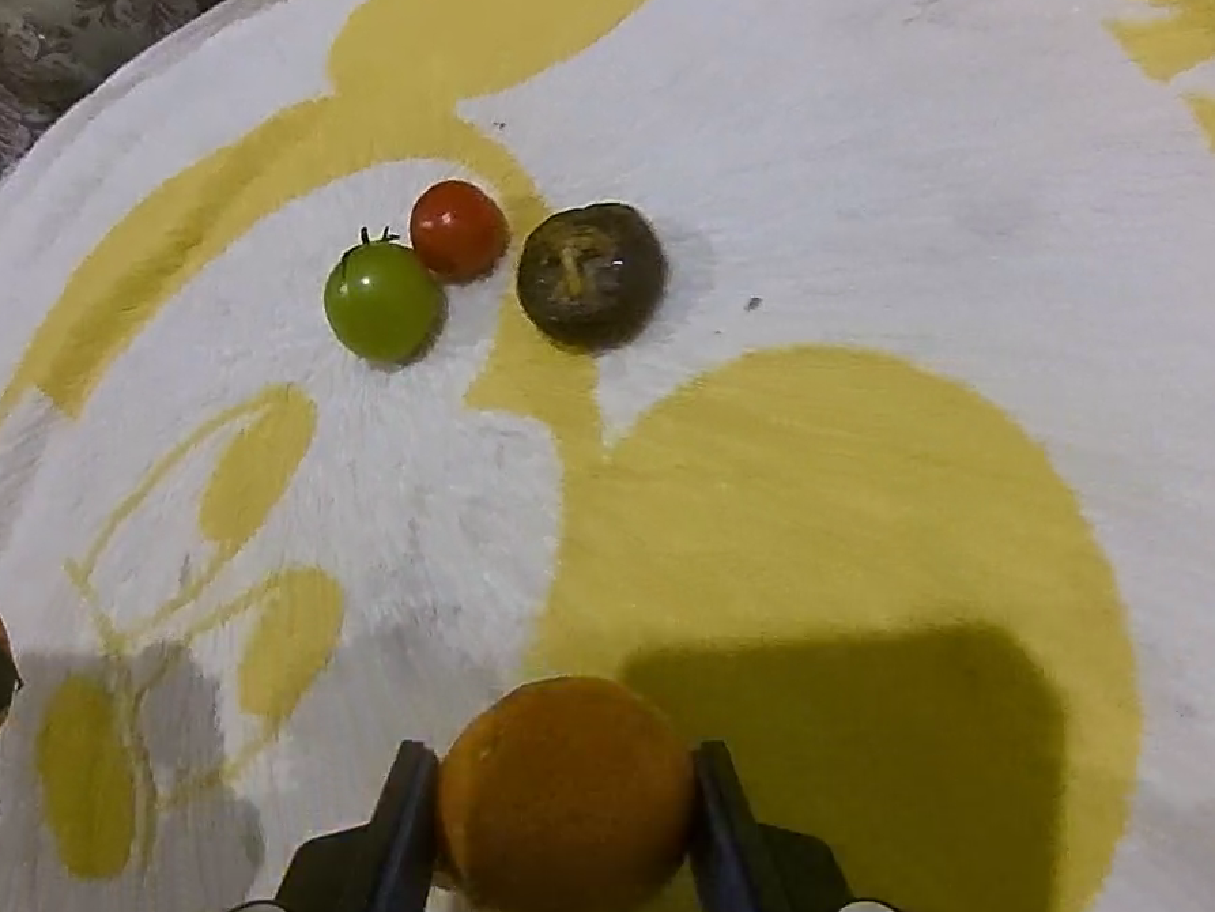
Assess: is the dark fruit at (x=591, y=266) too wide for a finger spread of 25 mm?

yes

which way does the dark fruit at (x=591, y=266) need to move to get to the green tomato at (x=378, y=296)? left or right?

left

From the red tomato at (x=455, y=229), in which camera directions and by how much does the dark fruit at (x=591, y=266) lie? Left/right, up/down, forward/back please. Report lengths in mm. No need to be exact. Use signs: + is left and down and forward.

[-37, 21, -24]

